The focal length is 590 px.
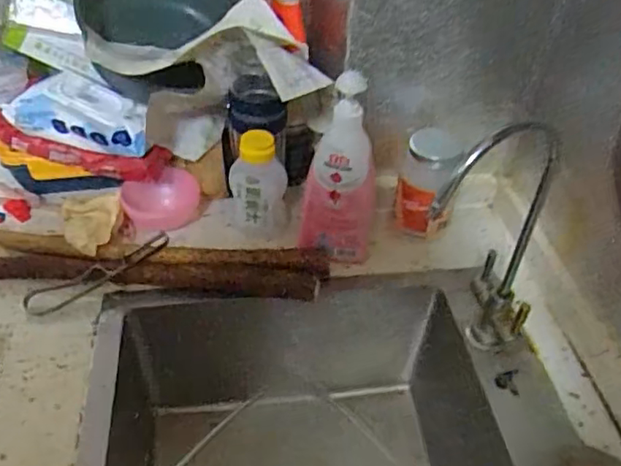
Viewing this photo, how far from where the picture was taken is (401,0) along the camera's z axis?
61.5 centimetres

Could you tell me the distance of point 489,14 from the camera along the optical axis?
635 mm

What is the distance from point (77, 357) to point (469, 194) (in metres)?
0.508

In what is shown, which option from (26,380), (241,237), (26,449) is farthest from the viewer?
(241,237)

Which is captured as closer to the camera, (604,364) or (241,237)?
(604,364)

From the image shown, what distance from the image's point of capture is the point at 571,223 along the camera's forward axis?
0.635 meters

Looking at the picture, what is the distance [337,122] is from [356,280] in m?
0.189

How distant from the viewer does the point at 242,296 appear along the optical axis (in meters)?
0.654

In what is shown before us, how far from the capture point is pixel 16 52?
77.0 centimetres

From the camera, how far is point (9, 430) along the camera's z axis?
525 mm

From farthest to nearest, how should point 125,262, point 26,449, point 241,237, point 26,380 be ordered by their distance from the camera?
point 241,237, point 125,262, point 26,380, point 26,449

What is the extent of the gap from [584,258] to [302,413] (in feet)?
1.264

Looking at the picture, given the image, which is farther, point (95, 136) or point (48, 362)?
point (95, 136)

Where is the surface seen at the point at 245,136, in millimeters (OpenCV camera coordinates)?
(-73, -108, 657)

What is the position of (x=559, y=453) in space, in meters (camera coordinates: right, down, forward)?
(0.220, 0.196, 0.519)

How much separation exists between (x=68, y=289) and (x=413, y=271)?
0.389m

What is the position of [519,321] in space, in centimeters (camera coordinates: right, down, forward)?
(19.5, 8.3, 54.8)

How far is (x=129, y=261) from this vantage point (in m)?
0.642

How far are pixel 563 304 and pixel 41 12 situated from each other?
2.374ft

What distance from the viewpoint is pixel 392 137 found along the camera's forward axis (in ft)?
2.366

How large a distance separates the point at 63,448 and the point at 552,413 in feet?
1.446

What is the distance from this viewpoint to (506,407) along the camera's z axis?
566mm
